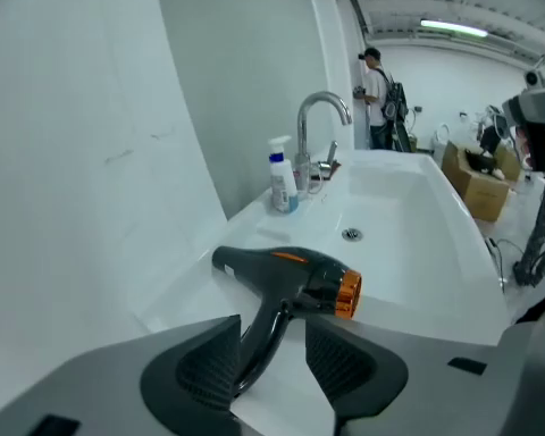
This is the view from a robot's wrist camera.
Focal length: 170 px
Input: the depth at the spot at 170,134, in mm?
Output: 243 millimeters.
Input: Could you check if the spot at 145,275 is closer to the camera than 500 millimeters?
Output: Yes.
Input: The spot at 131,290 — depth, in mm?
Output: 211 millimeters.
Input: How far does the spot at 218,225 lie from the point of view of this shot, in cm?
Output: 35.4 centimeters.
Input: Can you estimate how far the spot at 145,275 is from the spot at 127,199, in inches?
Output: 4.9 inches.
